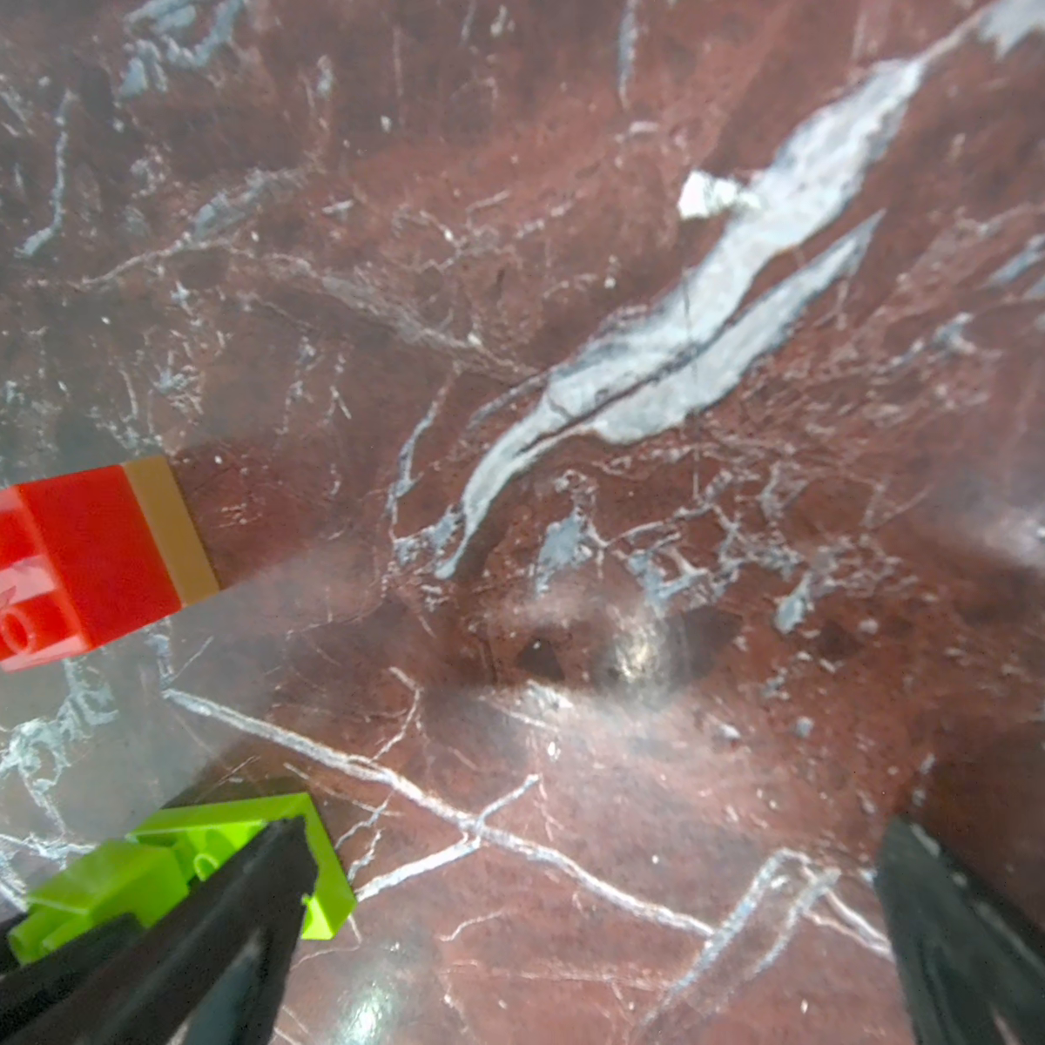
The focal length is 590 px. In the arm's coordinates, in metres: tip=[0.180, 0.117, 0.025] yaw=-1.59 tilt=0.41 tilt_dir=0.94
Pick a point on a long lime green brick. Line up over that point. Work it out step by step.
Long lime green brick: at (135, 876)
Going straight down, the gripper lands at: (626, 772)
Error right in the picture ≈ -0.116 m
Error up in the picture ≈ -0.042 m
Picture right, in the arm's axes = (cos(yaw), sin(yaw)) = (cos(-1.59), sin(-1.59)) = (-0.019, -1.000)
Picture up, in the arm's axes = (-sin(yaw), cos(yaw)) = (1.000, -0.019)
Move = error right × picture right + error up × picture up = -0.116 × (-0.019, -1.000) + (-0.042) × (1.000, -0.019) = (-0.040, 0.117) m
New position = tip + move = (0.180, 0.117) + (-0.040, 0.117) = (0.140, 0.234) m
Length of the move = √((-0.040)² + 0.117²) = 0.124 m
Lined up before moving (within 0.02 m)? 0.124 ≥ 0.02, so no
